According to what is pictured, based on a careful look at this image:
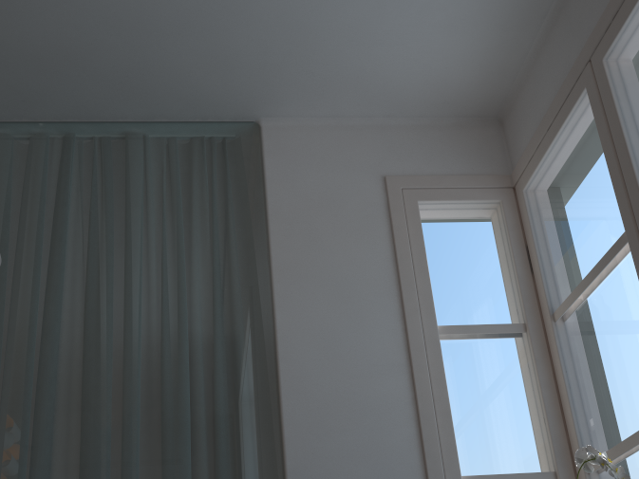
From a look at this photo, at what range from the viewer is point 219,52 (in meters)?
2.92

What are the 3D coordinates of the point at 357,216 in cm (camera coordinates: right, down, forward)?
(14, -8, 310)

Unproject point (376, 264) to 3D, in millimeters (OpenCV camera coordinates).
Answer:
(202, 89, 3004)

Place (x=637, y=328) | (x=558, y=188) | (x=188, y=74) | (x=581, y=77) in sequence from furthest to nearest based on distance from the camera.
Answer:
1. (x=558, y=188)
2. (x=637, y=328)
3. (x=188, y=74)
4. (x=581, y=77)

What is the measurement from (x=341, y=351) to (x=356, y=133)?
916 mm

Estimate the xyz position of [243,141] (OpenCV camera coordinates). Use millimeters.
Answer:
(-287, -365, 3202)

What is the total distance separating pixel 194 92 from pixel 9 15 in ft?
2.23

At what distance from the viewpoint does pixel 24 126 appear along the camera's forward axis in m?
3.12

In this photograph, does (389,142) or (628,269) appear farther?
(628,269)

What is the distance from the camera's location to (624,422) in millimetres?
26465

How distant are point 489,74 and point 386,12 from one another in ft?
1.73

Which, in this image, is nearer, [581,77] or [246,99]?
[581,77]

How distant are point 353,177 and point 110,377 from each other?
1168 millimetres

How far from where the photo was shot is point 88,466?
2.51 m

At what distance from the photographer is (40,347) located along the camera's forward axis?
2.69 m

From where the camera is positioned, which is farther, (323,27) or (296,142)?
(296,142)

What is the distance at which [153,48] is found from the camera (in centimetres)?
288

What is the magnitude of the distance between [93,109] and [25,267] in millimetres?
655

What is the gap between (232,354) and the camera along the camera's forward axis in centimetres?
276

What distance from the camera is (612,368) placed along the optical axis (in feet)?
88.2

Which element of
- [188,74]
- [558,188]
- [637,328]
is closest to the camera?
[188,74]

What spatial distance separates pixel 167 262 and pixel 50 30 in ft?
2.75

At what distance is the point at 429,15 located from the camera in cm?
287
